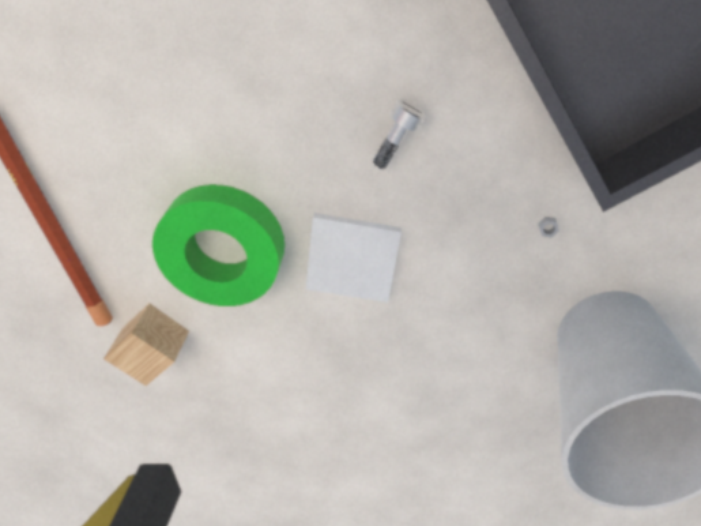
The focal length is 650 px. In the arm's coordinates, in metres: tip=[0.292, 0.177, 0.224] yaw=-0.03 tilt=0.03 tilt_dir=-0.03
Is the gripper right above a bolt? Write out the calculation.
Bolt: pixel (398, 131)
Going straight down, the gripper lands at: (441, 77)
Gap right in the image ≈ -0.020 m
Gap up in the image ≈ -0.021 m
Image right, in the arm's axes = (cos(yaw), sin(yaw)) = (cos(-0.03), sin(-0.03)) = (1.000, -0.030)
Image up, in the arm's axes = (-sin(yaw), cos(yaw)) = (0.030, 1.000)
Move = gap right × image right + gap up × image up = -0.020 × (1.000, -0.030) + (-0.021) × (0.030, 1.000) = (-0.021, -0.020) m
Goal = tip + move = (0.292, 0.177) + (-0.021, -0.020) = (0.271, 0.157) m
Distance to move = √((-0.021)² + (-0.020)²) = 0.029 m
Lined up (within 0.02 m)? 0.029 ≥ 0.02, so no
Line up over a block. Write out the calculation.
Block: pixel (147, 345)
Going straight down, the gripper lands at: (441, 77)
Gap right in the image ≈ -0.165 m
Gap up in the image ≈ -0.134 m
Image right, in the arm's axes = (cos(yaw), sin(yaw)) = (cos(-0.03), sin(-0.03)) = (1.000, -0.030)
Image up, in the arm's axes = (-sin(yaw), cos(yaw)) = (0.030, 1.000)
Move = gap right × image right + gap up × image up = -0.165 × (1.000, -0.030) + (-0.134) × (0.030, 1.000) = (-0.169, -0.129) m
Goal = tip + move = (0.292, 0.177) + (-0.169, -0.129) = (0.123, 0.048) m
Distance to move = √((-0.169)² + (-0.129)²) = 0.213 m
Lined up before the move (within 0.02 m)? 0.213 ≥ 0.02, so no
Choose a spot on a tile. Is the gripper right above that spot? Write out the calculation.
Tile: pixel (351, 256)
Going straight down, the gripper lands at: (441, 77)
Gap right in the image ≈ -0.050 m
Gap up in the image ≈ -0.094 m
Image right, in the arm's axes = (cos(yaw), sin(yaw)) = (cos(-0.03), sin(-0.03)) = (1.000, -0.030)
Image up, in the arm's axes = (-sin(yaw), cos(yaw)) = (0.030, 1.000)
Move = gap right × image right + gap up × image up = -0.050 × (1.000, -0.030) + (-0.094) × (0.030, 1.000) = (-0.053, -0.092) m
Goal = tip + move = (0.292, 0.177) + (-0.053, -0.092) = (0.239, 0.085) m
Distance to move = √((-0.053)² + (-0.092)²) = 0.106 m
Lined up (within 0.02 m)? 0.106 ≥ 0.02, so no
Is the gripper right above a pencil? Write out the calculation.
Pencil: pixel (49, 225)
Going straight down, the gripper lands at: (441, 77)
Gap right in the image ≈ -0.204 m
Gap up in the image ≈ -0.068 m
Image right, in the arm's axes = (cos(yaw), sin(yaw)) = (cos(-0.03), sin(-0.03)) = (1.000, -0.030)
Image up, in the arm's axes = (-sin(yaw), cos(yaw)) = (0.030, 1.000)
Move = gap right × image right + gap up × image up = -0.204 × (1.000, -0.030) + (-0.068) × (0.030, 1.000) = (-0.206, -0.062) m
Goal = tip + move = (0.292, 0.177) + (-0.206, -0.062) = (0.086, 0.115) m
Distance to move = √((-0.206)² + (-0.062)²) = 0.215 m
Lined up (within 0.02 m)? 0.215 ≥ 0.02, so no
